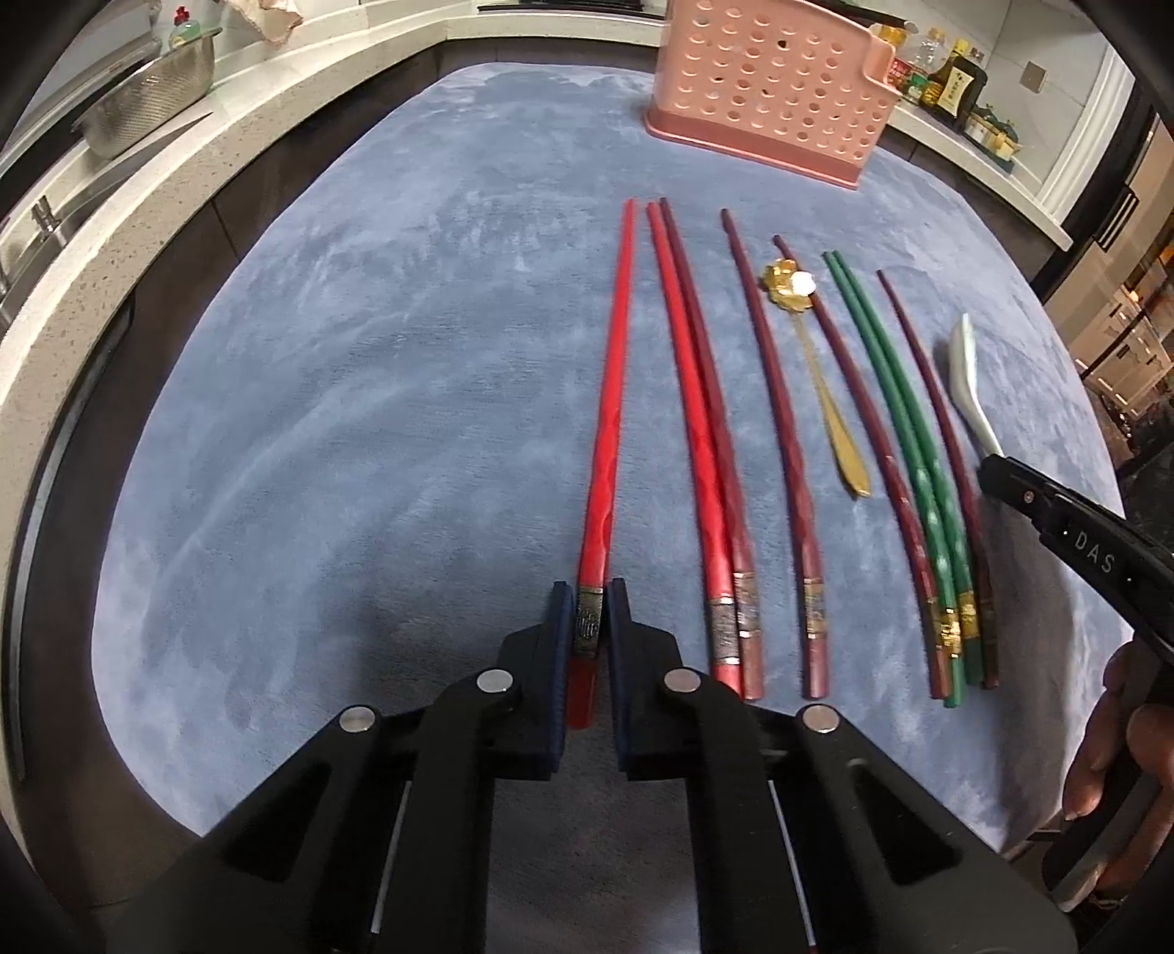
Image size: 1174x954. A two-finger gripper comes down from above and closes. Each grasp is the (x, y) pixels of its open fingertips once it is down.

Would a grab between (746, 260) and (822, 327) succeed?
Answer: Yes

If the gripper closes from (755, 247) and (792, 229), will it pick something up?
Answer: No

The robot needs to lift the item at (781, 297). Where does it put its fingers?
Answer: [[751, 313], [808, 266]]

